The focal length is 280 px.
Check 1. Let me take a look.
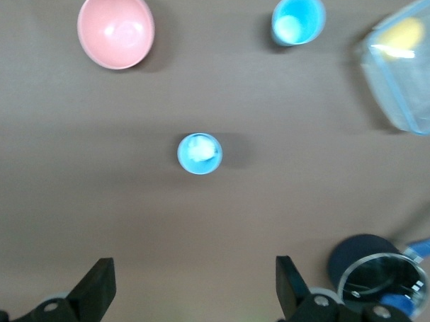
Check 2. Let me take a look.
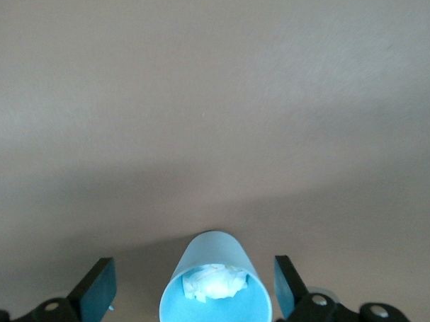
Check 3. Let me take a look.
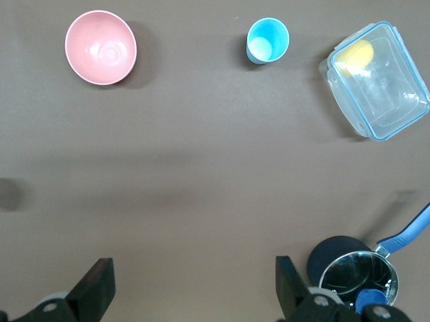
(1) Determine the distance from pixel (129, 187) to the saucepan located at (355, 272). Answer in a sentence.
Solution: The distance from pixel (129, 187) to the saucepan located at (355, 272) is 54.4 centimetres.
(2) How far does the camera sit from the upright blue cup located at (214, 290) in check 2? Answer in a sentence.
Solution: The upright blue cup located at (214, 290) in check 2 has a depth from the camera of 20.0 centimetres.
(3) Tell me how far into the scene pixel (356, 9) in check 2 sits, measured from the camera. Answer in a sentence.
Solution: Pixel (356, 9) in check 2 appears at a camera distance of 23.4 centimetres.
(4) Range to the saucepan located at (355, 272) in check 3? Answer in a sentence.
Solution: The z-distance from the camera to the saucepan located at (355, 272) in check 3 is 61.4 centimetres.
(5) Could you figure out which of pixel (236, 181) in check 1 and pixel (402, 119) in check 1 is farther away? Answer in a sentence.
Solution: Seen from the camera, of pixel (236, 181) in check 1 and pixel (402, 119) in check 1 the further one is pixel (236, 181) in check 1.
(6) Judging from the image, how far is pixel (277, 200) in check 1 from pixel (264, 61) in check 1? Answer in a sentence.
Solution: Measured point to point, pixel (277, 200) in check 1 and pixel (264, 61) in check 1 are 28.9 centimetres apart.
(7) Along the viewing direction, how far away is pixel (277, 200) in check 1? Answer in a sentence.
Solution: Looking through the camera, pixel (277, 200) in check 1 is about 59.6 centimetres away.
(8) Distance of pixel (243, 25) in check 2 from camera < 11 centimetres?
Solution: No.
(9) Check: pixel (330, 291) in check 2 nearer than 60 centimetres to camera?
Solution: Yes.
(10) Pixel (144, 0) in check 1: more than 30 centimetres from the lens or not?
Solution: Yes.
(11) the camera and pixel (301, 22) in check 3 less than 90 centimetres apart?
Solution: Yes.
